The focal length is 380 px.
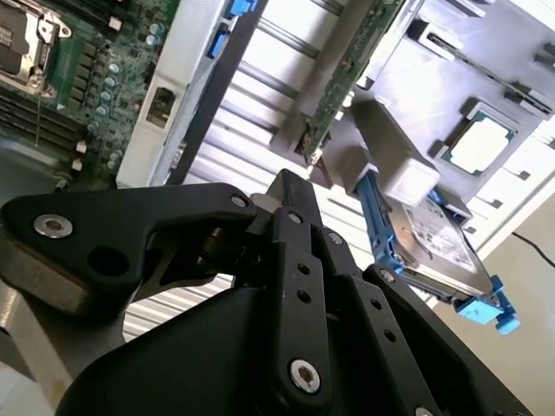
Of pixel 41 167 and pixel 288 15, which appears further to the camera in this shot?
pixel 41 167

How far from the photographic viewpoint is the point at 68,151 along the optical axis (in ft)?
1.16

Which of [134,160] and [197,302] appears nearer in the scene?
[134,160]

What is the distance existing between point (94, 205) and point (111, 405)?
0.04 m

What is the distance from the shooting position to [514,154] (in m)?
0.38

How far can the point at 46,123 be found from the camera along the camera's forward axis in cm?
34.0

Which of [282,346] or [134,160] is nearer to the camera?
[282,346]

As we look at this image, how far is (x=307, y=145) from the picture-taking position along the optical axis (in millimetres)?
307

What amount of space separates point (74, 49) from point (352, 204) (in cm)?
29.9

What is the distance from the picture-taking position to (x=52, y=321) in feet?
0.21

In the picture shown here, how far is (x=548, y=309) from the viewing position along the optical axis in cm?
174.0

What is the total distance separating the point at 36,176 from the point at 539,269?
1876mm

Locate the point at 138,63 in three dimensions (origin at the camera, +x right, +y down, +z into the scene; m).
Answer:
(-0.115, -0.121, 0.312)

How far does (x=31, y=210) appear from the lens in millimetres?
70

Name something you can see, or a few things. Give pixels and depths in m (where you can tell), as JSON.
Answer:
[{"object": "thin black cable", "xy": [536, 248]}, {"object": "pale floor", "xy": [545, 305], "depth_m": 1.725}, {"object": "square silver CPU chip", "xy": [483, 143], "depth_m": 0.349}]

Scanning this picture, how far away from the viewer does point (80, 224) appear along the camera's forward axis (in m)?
0.07

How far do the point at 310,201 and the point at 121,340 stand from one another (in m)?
0.09

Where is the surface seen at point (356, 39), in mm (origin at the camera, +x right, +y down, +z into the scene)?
(62, -132, 292)
